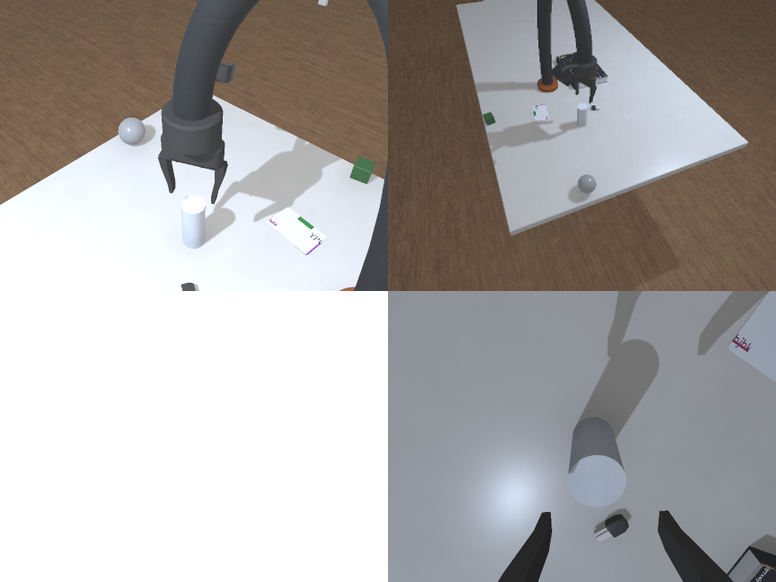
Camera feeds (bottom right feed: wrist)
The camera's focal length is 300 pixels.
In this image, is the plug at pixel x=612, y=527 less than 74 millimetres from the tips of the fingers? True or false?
false

